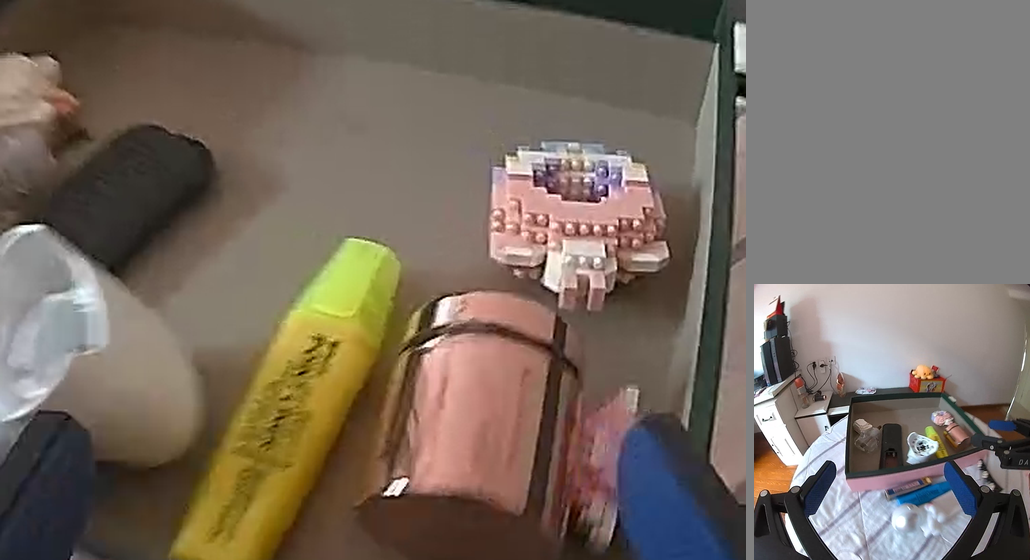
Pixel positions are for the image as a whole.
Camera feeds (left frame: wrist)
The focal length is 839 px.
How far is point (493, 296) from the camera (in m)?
0.190
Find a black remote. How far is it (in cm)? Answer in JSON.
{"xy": [131, 184], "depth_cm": 27.4}
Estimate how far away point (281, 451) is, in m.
0.199
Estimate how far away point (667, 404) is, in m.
0.210
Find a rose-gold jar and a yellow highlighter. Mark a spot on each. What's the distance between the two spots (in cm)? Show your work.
Rose-gold jar: at (483, 436), depth ≈ 16.5 cm
Yellow highlighter: at (294, 409), depth ≈ 20.7 cm
Difference across the image ≈ 4.2 cm
Depth difference = 20.7 − 16.5 = 4.2 cm
Straight-line distance = √(difference across the image² + depth difference²) = √(4.2² + 4.2²) = 5.9 cm
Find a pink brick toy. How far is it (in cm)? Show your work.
Location: (578, 212)
Edge pixels: (487, 221), (666, 227)
Size in the image = √((666 − 487)² + (227 − 221)²) = 179 px
Physical size ≈ 5.3 cm
Distance = focal length × physical size ÷ size in the image = 839 × 5.3 ÷ 179 = 24.8 cm
